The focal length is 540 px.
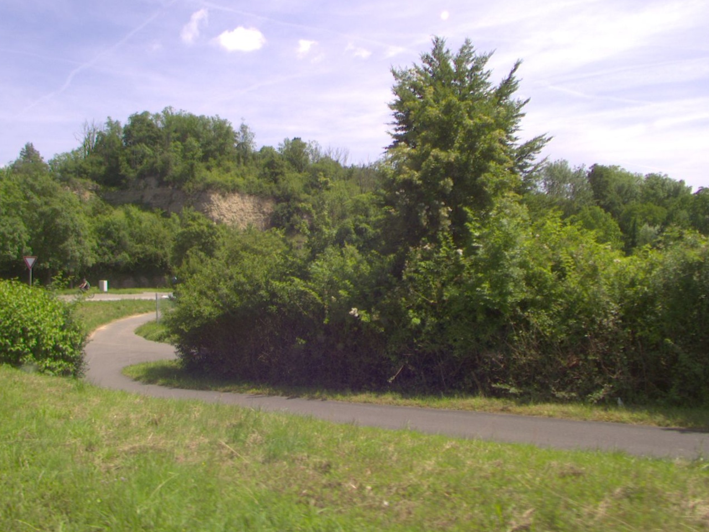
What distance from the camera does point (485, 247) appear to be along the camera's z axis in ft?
39.0

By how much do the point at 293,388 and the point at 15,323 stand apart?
21.2 ft

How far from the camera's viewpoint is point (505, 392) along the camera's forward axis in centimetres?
1234

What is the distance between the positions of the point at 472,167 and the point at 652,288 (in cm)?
495

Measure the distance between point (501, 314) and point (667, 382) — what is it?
3246 mm

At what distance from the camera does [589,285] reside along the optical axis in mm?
10878

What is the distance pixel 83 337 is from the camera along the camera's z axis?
39.9 ft

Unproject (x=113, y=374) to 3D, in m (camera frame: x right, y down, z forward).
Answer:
(-8.54, 3.70, 18.46)

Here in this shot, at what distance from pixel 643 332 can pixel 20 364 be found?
38.5 ft

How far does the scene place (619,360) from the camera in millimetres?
10239

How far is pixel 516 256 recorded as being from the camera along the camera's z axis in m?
11.9

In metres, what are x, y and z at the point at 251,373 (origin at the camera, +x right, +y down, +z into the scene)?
(-3.00, 3.00, 15.46)

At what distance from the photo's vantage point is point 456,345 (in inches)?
463

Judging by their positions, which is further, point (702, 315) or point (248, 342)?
point (248, 342)

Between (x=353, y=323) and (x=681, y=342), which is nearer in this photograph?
(x=681, y=342)

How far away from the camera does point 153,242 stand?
247 feet

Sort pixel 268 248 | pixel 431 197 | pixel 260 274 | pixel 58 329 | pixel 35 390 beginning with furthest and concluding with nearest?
pixel 268 248, pixel 260 274, pixel 431 197, pixel 58 329, pixel 35 390

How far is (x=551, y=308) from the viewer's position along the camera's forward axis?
11.4 metres

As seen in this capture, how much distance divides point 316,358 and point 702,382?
26.3ft

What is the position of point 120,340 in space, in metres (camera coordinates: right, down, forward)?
(-12.81, 3.90, 28.57)

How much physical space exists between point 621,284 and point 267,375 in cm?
883

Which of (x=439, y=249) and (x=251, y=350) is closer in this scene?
(x=439, y=249)

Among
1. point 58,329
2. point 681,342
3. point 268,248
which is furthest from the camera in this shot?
point 268,248
